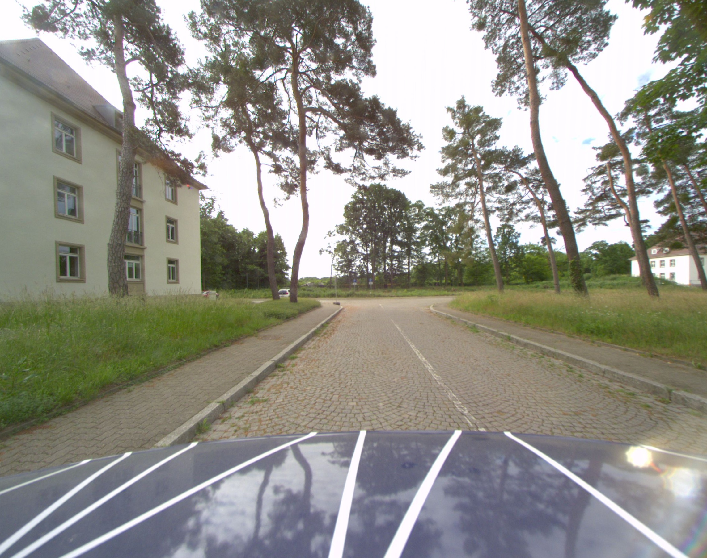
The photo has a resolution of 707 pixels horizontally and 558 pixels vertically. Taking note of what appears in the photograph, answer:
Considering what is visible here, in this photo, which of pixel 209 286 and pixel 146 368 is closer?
pixel 146 368

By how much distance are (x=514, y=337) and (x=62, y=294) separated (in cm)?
2237

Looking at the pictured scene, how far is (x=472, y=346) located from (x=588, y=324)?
3335mm

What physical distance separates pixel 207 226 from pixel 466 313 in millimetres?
51572

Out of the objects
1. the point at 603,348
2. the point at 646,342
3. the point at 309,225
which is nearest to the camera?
the point at 646,342

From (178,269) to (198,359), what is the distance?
23.3m

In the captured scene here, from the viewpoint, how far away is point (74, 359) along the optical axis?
13.7ft

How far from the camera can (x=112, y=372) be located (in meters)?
4.48

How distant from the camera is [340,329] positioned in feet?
37.0

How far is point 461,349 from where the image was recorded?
746 cm

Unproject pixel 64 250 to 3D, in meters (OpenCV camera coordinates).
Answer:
(-18.96, -1.82, 19.37)

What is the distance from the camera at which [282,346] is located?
782 centimetres

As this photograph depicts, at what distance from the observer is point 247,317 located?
9754mm

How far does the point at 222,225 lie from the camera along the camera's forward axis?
73995 mm

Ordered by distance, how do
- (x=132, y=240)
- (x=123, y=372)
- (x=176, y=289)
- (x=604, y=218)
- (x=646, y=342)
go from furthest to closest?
(x=604, y=218), (x=176, y=289), (x=132, y=240), (x=646, y=342), (x=123, y=372)

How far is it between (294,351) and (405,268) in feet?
223

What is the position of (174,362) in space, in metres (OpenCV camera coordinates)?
(-3.37, 1.59, 5.40)

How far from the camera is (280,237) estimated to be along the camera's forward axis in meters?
72.7

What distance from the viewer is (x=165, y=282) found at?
78.9 feet

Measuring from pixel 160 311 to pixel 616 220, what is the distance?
169 feet

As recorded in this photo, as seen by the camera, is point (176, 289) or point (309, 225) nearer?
point (309, 225)

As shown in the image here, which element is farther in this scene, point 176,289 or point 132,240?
point 176,289

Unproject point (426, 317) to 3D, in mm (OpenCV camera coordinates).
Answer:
(4050, 2117, 15247)
